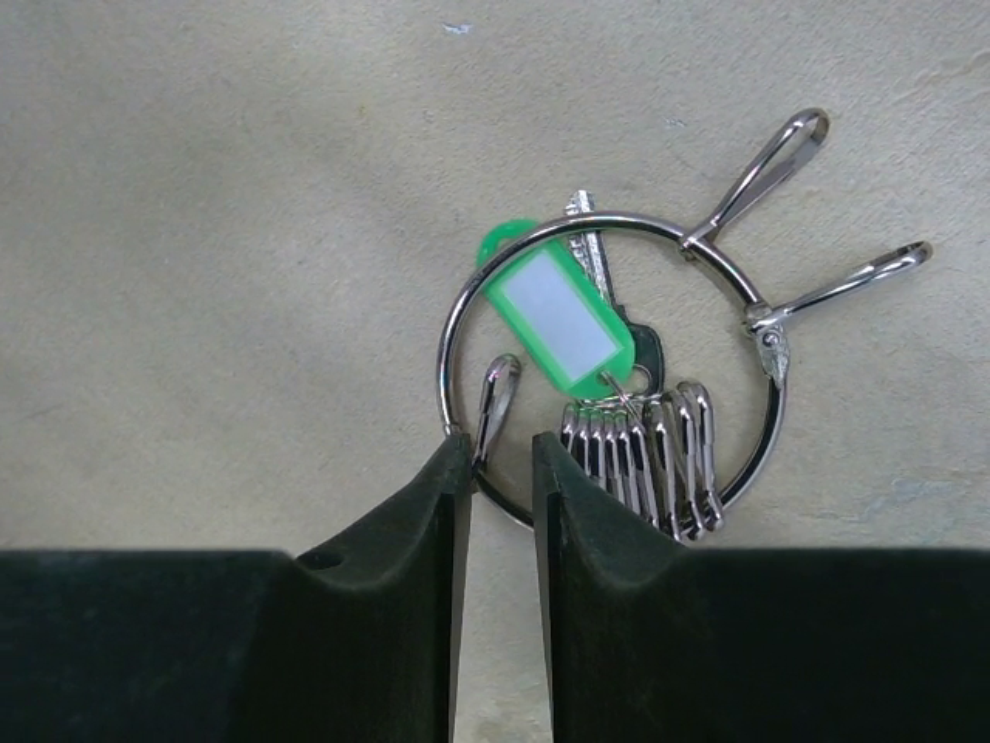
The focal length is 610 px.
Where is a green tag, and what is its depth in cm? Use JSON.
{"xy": [554, 310], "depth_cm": 14.8}
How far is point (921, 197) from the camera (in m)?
0.129
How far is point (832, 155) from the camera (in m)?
0.131
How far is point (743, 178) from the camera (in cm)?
13.4
